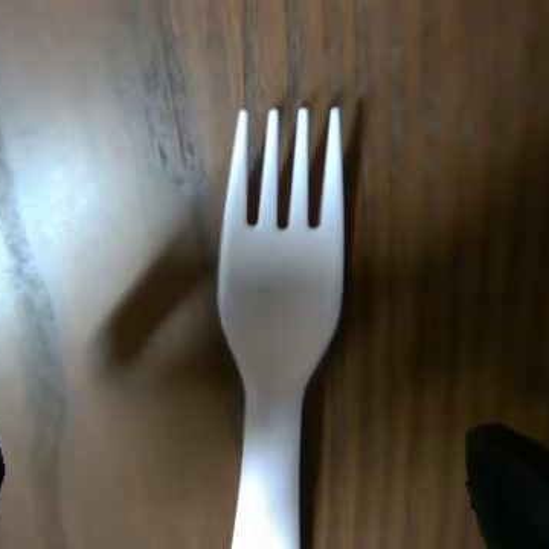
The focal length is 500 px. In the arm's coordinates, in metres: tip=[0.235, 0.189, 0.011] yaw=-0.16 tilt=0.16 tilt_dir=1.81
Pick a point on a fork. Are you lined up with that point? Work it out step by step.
Fork: at (278, 307)
Where the gripper would land: (227, 383)
Error right in the picture: about 0.011 m
Error up in the picture: about 0.020 m
Picture right, in the arm's axes = (cos(yaw), sin(yaw)) = (cos(-0.16), sin(-0.16)) = (0.987, -0.159)
Picture up, in the arm's axes = (-sin(yaw), cos(yaw)) = (0.159, 0.987)
Move = error right * picture right + error up * picture up = 0.011 * (0.987, -0.159) + 0.020 * (0.159, 0.987) = (0.014, 0.018) m
Goal = tip + move = (0.235, 0.189) + (0.014, 0.018) = (0.249, 0.207) m
Length of the move = sqrt(0.014^2 + 0.018^2) = 0.023 m
Lined up (within 0.02 m)? 0.023 >= 0.02, so no
